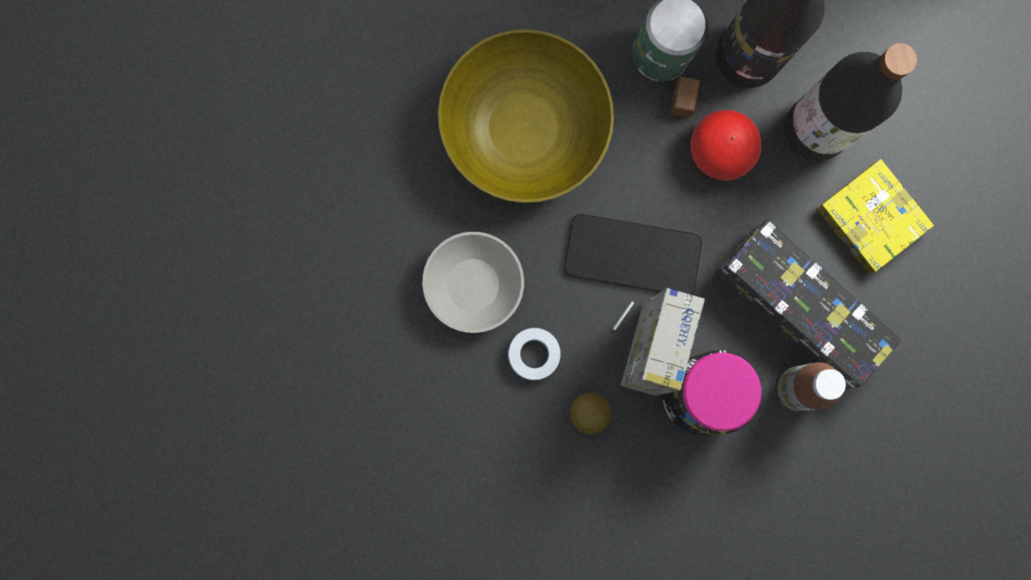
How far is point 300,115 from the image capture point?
5.303 feet

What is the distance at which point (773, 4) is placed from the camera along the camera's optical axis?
142.8 cm

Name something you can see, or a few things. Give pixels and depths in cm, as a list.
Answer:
- ball (590,413): 155.4 cm
- bottle (848,102): 143.7 cm

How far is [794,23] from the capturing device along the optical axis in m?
1.432

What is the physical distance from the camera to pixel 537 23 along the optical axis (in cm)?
164.0

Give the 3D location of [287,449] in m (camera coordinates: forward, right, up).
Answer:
(1.579, -0.248, -0.173)

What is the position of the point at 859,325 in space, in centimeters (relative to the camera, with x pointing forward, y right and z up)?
(155.3, 36.8, -3.8)

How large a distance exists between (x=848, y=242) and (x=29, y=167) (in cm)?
91.0

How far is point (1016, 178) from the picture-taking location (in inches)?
64.92

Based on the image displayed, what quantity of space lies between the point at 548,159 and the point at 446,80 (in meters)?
0.148

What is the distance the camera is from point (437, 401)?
5.222ft

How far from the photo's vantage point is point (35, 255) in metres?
1.586

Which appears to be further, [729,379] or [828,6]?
[828,6]

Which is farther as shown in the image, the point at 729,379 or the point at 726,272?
the point at 726,272

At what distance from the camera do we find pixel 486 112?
5.320 ft

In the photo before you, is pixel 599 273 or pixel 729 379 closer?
pixel 729 379

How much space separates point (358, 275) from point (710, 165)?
0.404 m

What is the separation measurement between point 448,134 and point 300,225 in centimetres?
19.3
